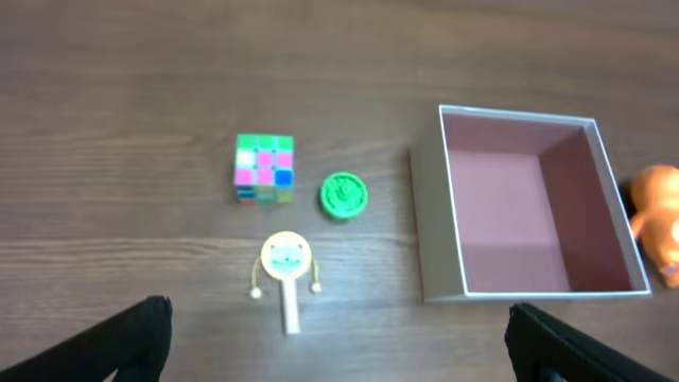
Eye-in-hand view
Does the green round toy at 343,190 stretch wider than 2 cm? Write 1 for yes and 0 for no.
1

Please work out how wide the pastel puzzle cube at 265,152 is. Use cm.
I'd put it at 5.7 cm.

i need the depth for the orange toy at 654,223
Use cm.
It's about 41.9 cm away.

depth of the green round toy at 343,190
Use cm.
38.3 cm.

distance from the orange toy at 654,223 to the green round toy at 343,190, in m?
They're about 0.386 m apart.

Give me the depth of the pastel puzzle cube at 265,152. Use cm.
The pastel puzzle cube at 265,152 sits about 34.6 cm away.

